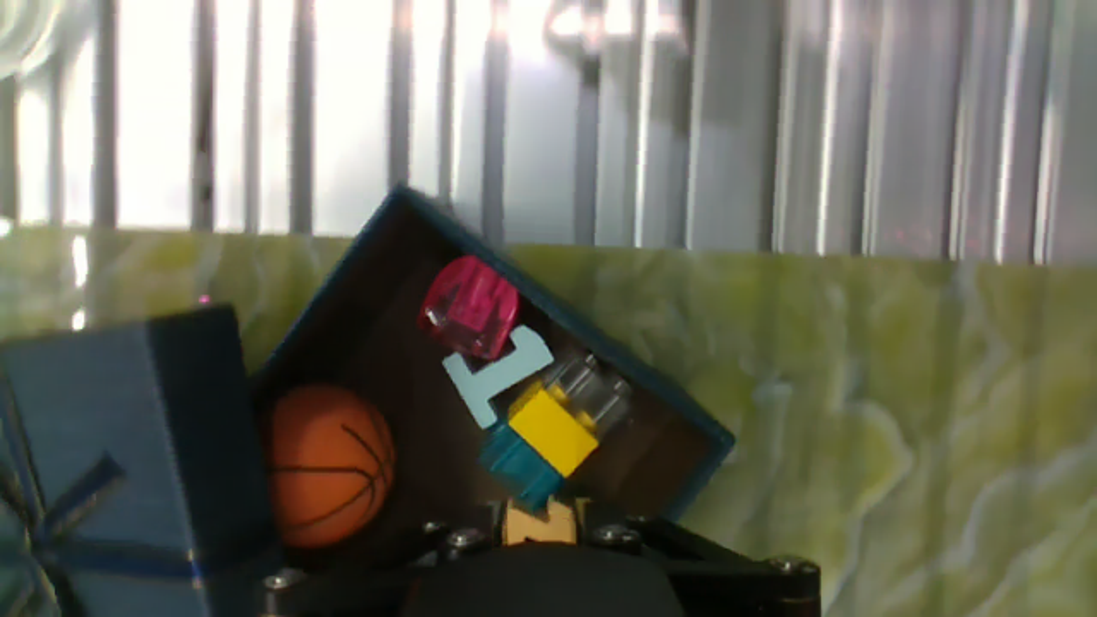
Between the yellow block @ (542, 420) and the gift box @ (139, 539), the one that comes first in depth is the gift box.
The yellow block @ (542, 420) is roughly 0.018 metres across.
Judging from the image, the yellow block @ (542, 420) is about 0.030 metres long.
